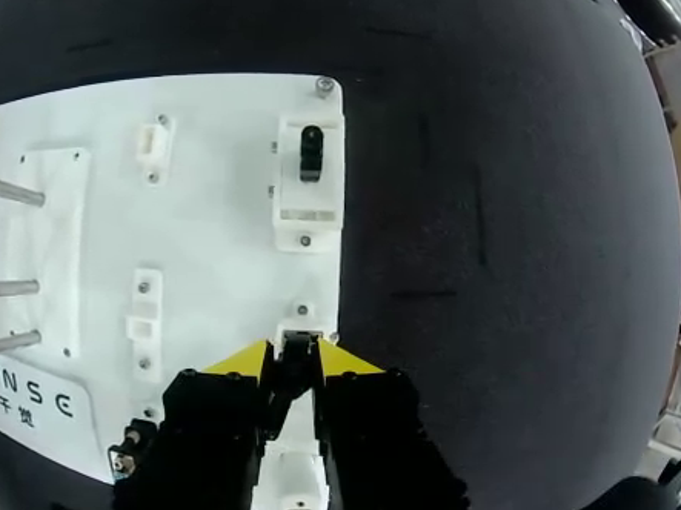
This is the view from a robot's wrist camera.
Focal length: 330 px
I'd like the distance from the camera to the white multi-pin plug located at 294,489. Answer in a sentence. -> The range from the camera to the white multi-pin plug located at 294,489 is 9.7 centimetres.
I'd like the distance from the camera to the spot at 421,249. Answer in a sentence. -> The range from the camera to the spot at 421,249 is 17.1 centimetres.
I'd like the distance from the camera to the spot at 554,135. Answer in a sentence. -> The range from the camera to the spot at 554,135 is 19.0 centimetres.
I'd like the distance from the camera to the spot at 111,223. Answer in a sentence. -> The range from the camera to the spot at 111,223 is 13.6 centimetres.
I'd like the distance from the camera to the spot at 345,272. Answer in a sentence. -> The range from the camera to the spot at 345,272 is 16.4 centimetres.
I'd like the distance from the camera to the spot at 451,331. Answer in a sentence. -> The range from the camera to the spot at 451,331 is 17.4 centimetres.
